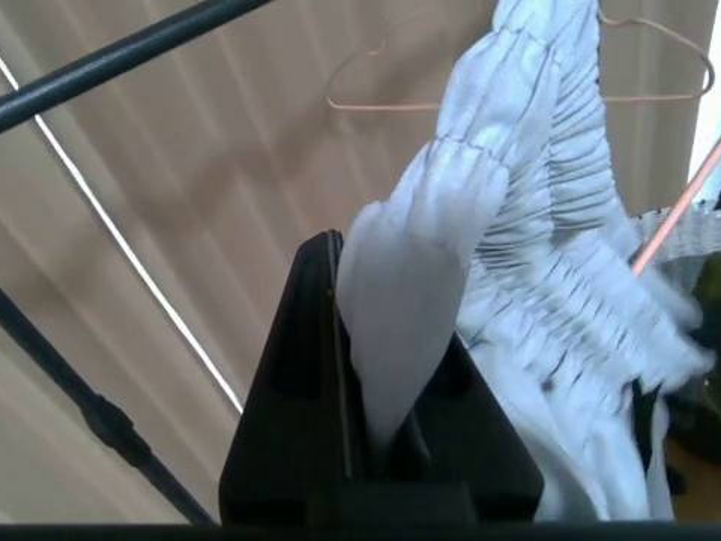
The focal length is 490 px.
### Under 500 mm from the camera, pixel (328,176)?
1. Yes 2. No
2

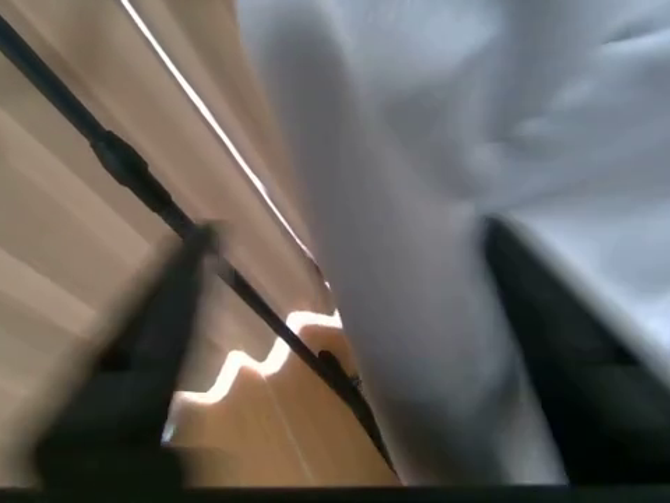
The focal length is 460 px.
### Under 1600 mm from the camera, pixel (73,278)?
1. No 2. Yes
2

